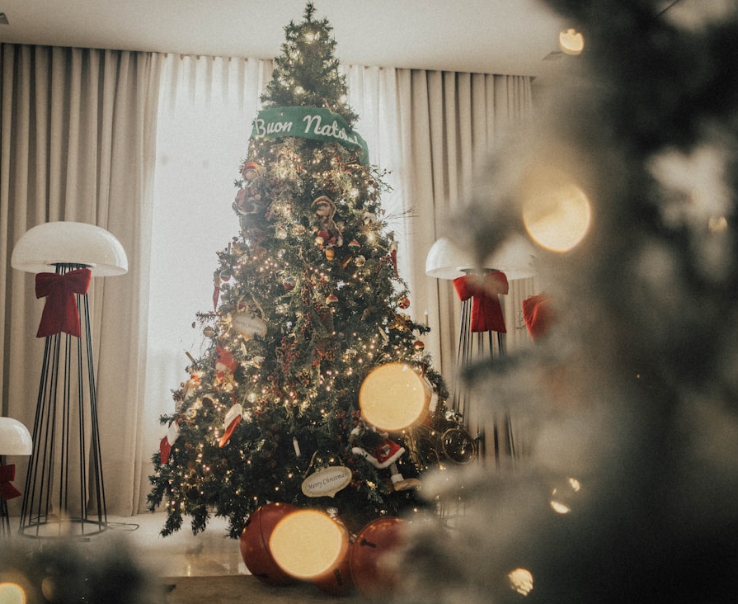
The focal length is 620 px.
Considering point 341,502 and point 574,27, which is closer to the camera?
point 574,27

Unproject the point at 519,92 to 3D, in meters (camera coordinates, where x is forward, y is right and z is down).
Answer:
(4.65, 1.12, -1.55)

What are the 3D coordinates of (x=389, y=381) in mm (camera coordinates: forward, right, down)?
(2502, 83, 320)

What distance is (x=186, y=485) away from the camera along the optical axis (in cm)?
253

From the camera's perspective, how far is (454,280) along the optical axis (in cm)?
286

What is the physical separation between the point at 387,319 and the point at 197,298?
5.99 ft

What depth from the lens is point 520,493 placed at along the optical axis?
285 mm

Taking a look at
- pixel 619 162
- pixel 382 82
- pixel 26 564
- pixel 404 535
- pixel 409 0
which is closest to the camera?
pixel 619 162

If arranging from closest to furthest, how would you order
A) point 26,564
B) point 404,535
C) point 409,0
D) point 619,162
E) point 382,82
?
1. point 619,162
2. point 404,535
3. point 26,564
4. point 409,0
5. point 382,82

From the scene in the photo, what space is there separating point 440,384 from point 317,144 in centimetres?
124

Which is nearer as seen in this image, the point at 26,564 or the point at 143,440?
the point at 26,564

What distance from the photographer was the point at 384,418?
8.16 feet

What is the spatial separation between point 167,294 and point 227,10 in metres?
1.78

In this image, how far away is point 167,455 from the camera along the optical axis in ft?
8.41

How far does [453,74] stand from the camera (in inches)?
180

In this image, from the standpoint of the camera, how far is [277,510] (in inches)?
85.0

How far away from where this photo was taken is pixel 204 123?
4.26 meters

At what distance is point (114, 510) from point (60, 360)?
0.99 metres

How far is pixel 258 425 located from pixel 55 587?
2101 mm

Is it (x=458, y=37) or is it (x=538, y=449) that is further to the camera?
(x=458, y=37)

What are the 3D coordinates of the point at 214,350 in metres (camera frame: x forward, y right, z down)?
(2.76, -0.68, 0.21)

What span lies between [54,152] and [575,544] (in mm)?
4415

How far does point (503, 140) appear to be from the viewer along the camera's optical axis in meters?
0.29
